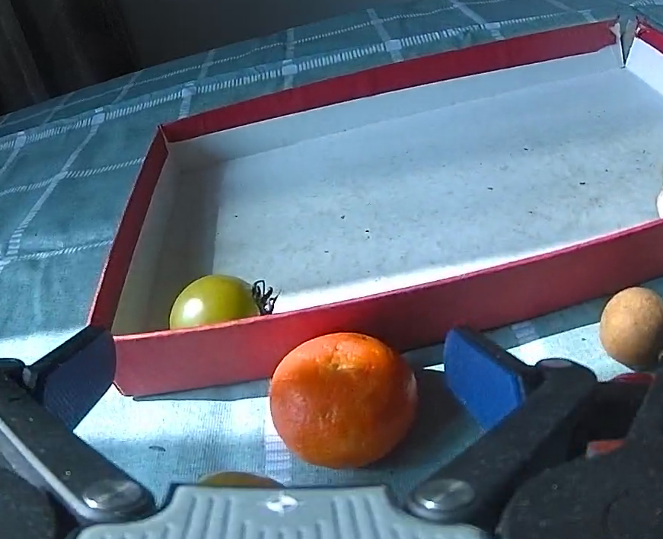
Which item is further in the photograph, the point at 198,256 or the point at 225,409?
the point at 198,256

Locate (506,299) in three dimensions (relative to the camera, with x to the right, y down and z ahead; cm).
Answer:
(5.9, 1.1, 18.5)

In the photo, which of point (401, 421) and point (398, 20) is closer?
point (401, 421)

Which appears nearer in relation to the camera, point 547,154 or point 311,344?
point 311,344

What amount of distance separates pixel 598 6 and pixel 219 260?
0.428 meters

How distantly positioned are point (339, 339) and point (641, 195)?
163 mm

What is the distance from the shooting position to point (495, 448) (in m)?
0.075

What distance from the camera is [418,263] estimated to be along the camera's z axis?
0.764 feet

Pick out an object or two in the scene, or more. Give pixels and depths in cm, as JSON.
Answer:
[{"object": "green tomato", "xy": [215, 301], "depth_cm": 19.5}, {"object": "small tan fruit", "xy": [635, 326], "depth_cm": 15.9}, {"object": "orange mandarin", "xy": [341, 400], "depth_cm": 15.4}, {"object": "red tray", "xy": [447, 293], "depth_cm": 17.9}]

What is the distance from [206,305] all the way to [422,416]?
8.2cm

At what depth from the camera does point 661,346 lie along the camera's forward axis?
15.8cm

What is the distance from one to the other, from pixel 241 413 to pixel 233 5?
1123mm

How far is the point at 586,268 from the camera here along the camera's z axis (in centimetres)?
18.0

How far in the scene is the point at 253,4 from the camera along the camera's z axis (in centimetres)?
110.6

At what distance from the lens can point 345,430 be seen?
0.152 meters

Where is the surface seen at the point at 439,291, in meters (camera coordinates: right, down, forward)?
(0.034, 0.007, 0.178)

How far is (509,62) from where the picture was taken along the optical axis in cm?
32.3

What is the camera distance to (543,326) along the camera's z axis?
0.194 metres
